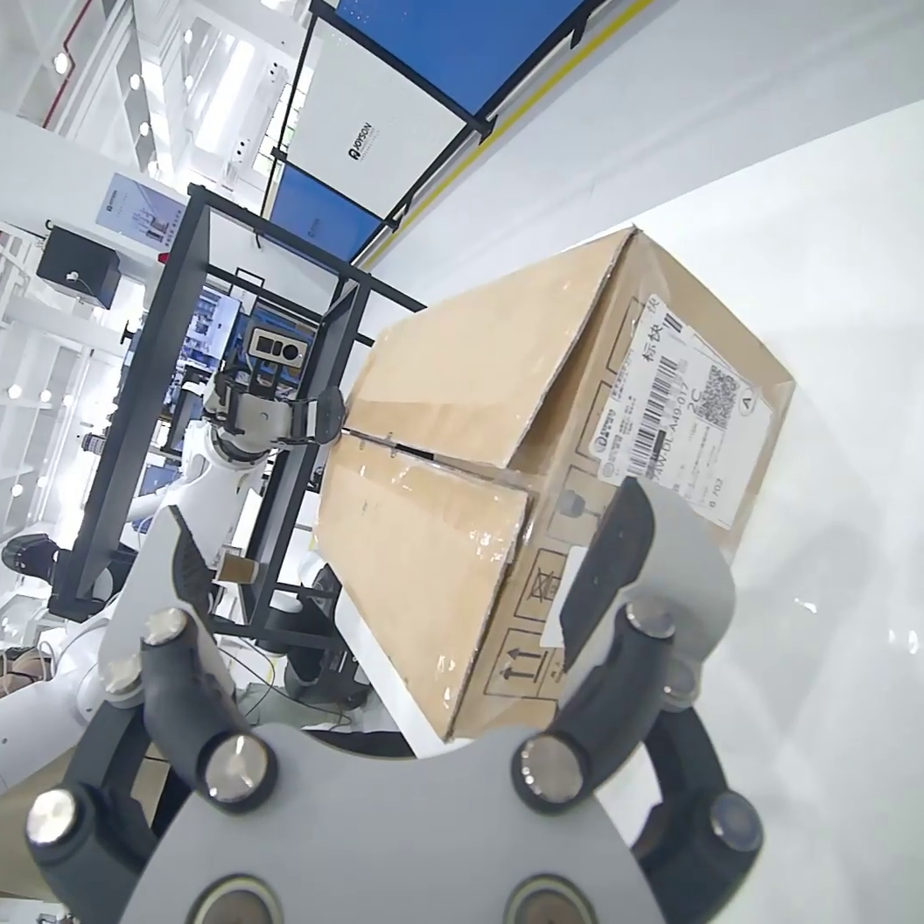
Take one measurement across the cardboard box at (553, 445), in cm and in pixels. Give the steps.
True span ≈ 27.3 cm
Endpoints: (365, 621), (714, 297)
Span in pixels = sqrt((714 - 365)^2 + (621 - 297)^2) = 476 px
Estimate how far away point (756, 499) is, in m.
0.248
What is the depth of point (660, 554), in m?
0.078
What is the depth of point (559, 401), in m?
0.187
